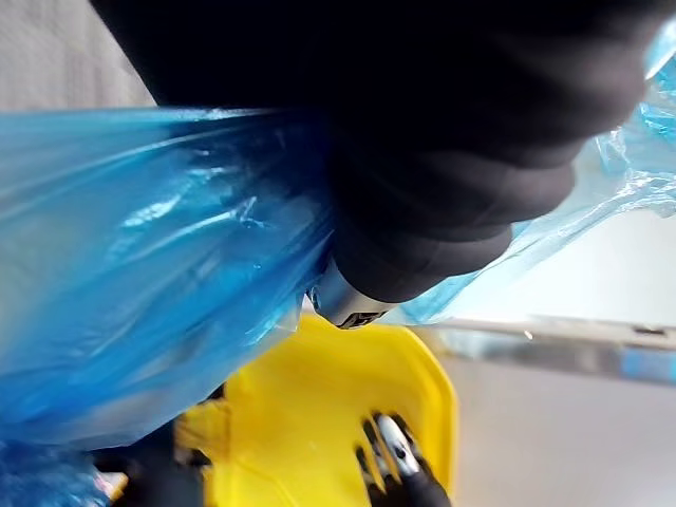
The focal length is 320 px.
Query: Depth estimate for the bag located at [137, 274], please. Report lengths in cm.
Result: 9.5 cm
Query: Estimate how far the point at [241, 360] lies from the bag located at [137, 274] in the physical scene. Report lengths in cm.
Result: 6.4 cm
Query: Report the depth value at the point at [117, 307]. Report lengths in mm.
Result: 100 mm
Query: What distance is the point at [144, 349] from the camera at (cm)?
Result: 11.0 cm
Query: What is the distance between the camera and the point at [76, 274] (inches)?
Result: 3.7 in
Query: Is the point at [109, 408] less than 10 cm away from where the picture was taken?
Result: no
